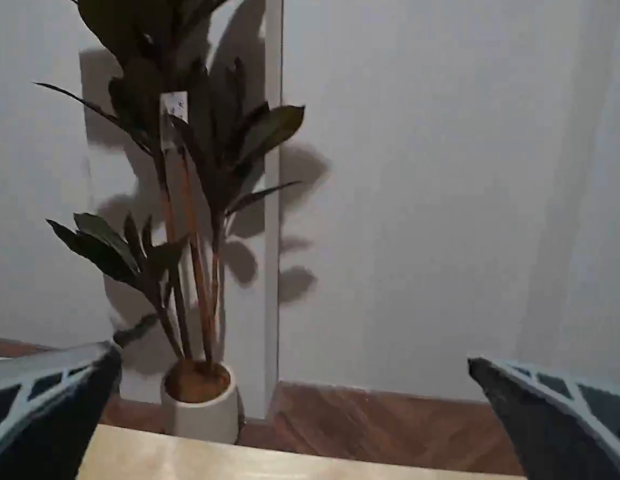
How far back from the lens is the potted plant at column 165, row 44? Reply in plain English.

About 1.09 metres.

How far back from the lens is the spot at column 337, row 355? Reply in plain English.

About 1.78 metres.

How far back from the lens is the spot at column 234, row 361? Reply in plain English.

About 1.60 metres.

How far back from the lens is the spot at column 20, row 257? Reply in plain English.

About 1.80 metres.

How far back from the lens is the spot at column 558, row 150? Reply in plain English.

About 1.39 metres.

